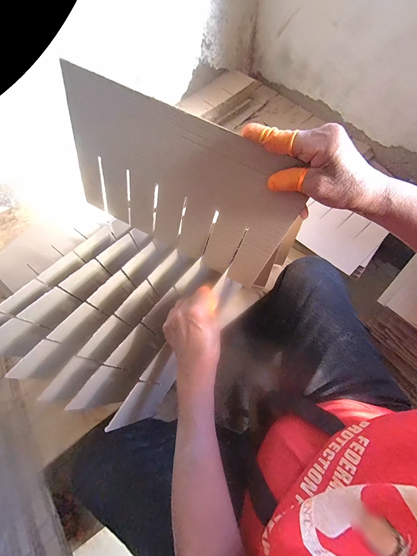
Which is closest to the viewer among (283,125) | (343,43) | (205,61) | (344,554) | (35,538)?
(344,554)

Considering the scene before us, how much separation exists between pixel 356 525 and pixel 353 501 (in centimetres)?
1.4

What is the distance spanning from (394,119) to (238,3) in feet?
2.083

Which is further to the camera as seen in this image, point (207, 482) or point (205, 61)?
point (205, 61)

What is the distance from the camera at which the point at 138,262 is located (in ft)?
1.331

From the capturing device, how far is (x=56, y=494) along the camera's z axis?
17.39 inches

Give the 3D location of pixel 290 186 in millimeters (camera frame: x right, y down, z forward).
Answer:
(89, -99, 240)

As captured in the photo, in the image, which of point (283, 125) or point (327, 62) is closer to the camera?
point (327, 62)

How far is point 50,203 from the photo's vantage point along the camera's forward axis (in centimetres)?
76.8

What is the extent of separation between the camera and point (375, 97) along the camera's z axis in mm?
692

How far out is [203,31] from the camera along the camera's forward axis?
72.6 centimetres

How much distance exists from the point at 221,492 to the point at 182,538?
5.4 centimetres

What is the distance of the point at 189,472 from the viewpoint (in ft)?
0.820

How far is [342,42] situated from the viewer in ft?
2.167

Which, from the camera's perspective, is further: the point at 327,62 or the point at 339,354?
the point at 327,62

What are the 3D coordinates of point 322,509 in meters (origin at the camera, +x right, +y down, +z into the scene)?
(0.101, 0.205, 0.196)

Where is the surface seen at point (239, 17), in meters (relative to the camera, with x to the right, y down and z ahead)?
(0.106, -0.899, 0.763)

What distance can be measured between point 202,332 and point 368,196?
23.3 centimetres

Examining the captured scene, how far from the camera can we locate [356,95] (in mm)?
723

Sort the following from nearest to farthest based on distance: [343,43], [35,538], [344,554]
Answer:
[344,554], [35,538], [343,43]

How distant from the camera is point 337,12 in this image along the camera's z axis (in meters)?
0.629

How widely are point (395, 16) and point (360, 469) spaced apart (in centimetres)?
98.5

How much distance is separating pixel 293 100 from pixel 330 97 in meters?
0.150
